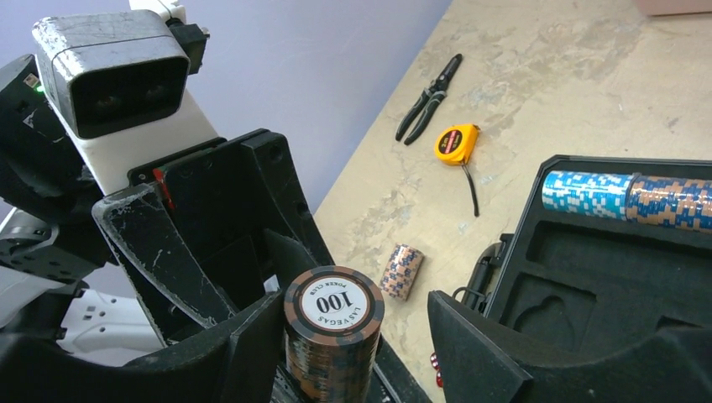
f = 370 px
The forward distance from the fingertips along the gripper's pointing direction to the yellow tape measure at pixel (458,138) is 357 mm.
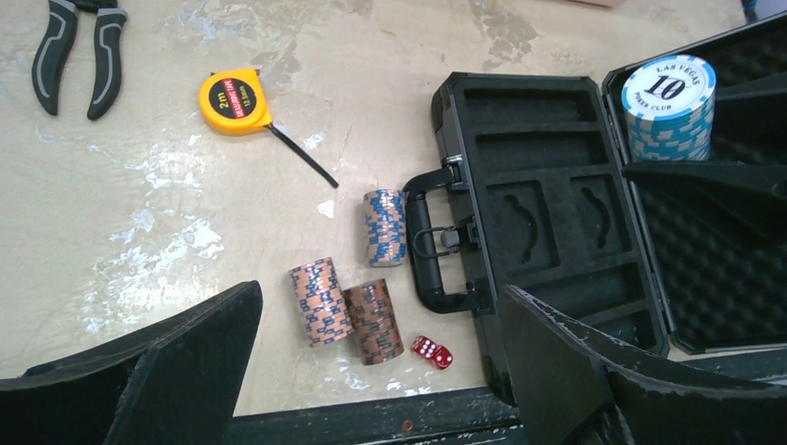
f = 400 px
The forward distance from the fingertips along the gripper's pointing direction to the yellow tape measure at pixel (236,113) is 231 mm.
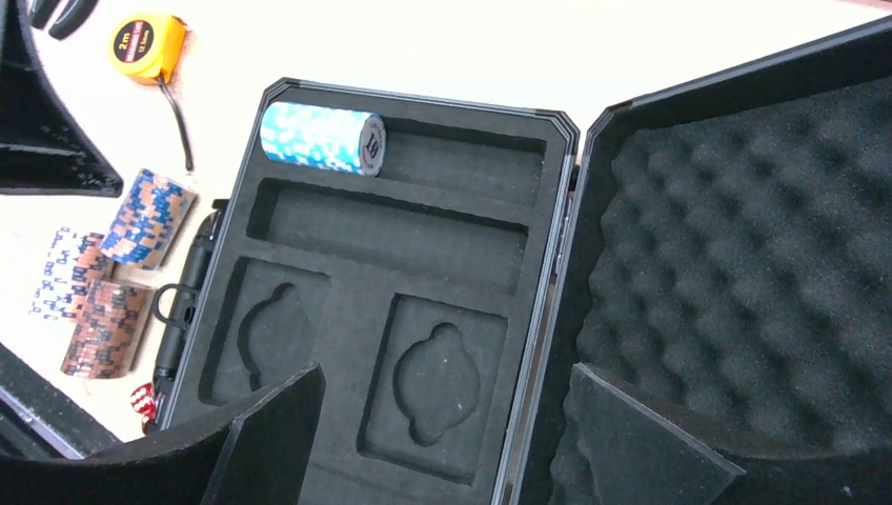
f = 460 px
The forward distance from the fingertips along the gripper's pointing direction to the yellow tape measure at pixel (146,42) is 316 mm.
